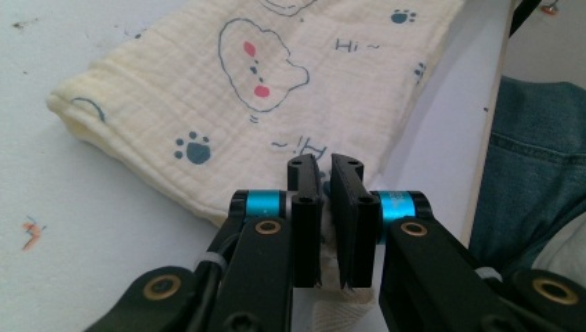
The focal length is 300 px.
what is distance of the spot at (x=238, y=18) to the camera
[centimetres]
The camera is 16.9 cm from the spot at (x=238, y=18).
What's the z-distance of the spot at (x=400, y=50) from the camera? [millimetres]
The depth is 184 mm.
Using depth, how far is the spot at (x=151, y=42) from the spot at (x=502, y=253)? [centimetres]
About 32.4 cm.
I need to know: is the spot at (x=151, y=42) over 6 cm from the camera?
yep
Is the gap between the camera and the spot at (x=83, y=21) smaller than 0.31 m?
yep
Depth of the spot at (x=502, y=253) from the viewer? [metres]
Roughly 0.276 m from the viewpoint.
